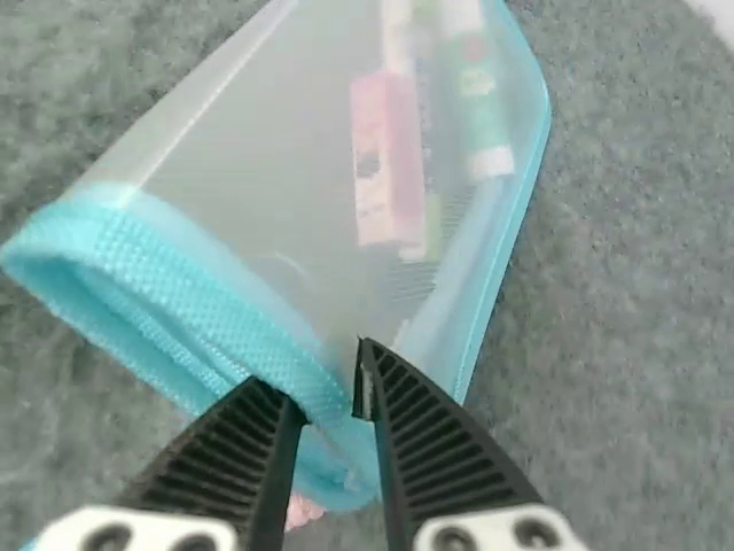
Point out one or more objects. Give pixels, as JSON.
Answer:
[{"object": "white tube", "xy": [473, 87]}]

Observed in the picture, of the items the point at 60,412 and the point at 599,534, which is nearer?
the point at 60,412

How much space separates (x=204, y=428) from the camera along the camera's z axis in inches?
3.76

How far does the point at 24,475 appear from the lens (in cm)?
17.0

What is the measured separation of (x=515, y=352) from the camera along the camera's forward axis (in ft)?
0.76

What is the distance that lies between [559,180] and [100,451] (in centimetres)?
23.4

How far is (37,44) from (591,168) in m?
0.26

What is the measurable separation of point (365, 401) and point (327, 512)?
0.315ft

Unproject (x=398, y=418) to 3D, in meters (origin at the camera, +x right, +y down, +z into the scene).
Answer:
(0.004, 0.029, 0.105)

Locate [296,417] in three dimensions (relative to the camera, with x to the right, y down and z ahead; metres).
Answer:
(-0.018, 0.031, 0.115)

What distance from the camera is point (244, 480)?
8.8 cm

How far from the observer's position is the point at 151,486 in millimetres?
81

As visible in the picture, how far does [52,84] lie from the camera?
7.78 inches

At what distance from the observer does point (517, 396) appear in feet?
0.75

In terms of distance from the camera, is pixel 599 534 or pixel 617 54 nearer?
pixel 599 534

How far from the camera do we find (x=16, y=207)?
18.5cm

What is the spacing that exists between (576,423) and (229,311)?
0.18 meters

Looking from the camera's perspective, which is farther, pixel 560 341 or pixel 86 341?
pixel 560 341
